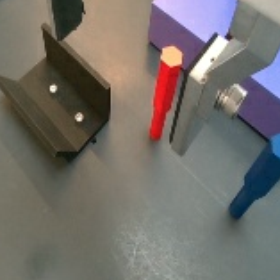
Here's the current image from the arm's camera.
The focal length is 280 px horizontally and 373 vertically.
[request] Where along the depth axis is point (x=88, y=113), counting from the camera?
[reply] I'd say 351 mm.
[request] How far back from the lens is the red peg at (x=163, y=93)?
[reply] About 292 mm.
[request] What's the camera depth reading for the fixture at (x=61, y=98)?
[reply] Around 355 mm.
